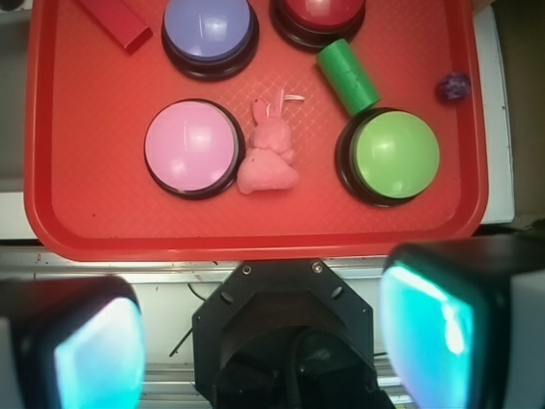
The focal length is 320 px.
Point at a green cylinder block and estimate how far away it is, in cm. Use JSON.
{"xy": [346, 76], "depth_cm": 25.9}
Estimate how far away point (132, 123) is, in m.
0.277
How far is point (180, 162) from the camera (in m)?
0.250
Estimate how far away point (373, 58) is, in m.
0.287
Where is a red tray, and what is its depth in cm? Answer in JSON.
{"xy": [63, 225], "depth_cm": 27.1}
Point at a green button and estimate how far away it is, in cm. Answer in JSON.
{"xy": [393, 152], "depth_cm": 25.1}
